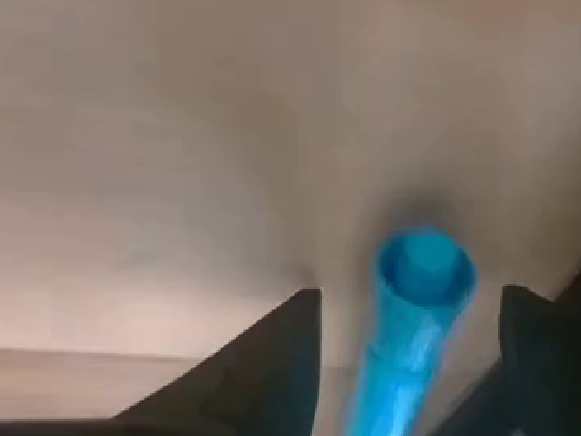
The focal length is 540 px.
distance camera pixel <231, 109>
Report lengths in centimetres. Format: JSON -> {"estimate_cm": 8.2}
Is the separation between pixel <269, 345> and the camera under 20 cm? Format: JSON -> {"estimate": true}
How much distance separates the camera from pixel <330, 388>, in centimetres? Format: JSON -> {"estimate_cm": 14.9}
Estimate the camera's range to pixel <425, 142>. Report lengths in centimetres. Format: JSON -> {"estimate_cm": 8.6}
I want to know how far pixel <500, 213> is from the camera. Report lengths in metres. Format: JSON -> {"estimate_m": 0.098}
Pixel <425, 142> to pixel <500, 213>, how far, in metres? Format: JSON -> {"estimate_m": 0.025}
